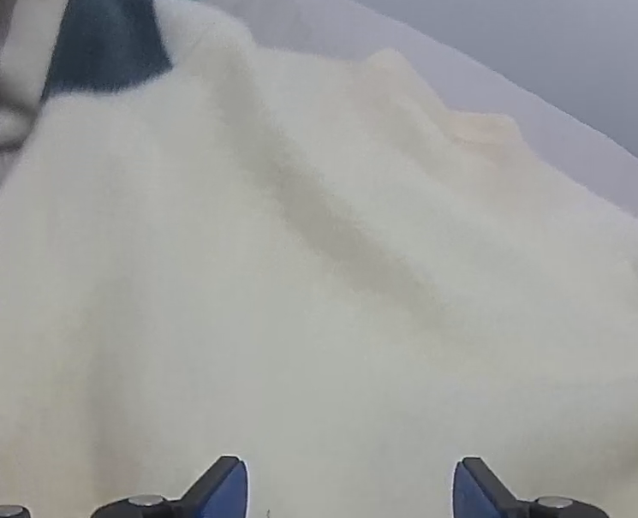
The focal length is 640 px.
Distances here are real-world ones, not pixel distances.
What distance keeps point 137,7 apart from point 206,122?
0.107 m

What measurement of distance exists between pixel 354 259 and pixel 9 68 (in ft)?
0.779

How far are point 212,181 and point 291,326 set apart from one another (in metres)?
0.104

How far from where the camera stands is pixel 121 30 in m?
0.384

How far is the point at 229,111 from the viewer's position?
387mm

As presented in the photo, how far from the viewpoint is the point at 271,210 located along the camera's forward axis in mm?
326

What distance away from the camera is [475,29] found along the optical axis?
5.511ft

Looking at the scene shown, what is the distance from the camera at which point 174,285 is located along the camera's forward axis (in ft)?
0.850

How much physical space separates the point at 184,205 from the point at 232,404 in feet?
0.386

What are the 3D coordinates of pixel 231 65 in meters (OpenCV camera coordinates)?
(-0.059, -0.130, 0.416)

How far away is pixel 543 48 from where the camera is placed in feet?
5.458

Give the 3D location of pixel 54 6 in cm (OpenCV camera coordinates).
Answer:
(-16.1, -15.6, 34.8)

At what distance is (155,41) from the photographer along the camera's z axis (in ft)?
1.335

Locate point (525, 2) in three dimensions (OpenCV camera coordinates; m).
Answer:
(0.550, -0.714, 1.612)

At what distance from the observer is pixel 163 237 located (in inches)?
11.02

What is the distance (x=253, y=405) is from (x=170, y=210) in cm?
11.3

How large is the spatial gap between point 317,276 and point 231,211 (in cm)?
5.6

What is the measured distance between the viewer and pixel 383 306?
0.967 feet
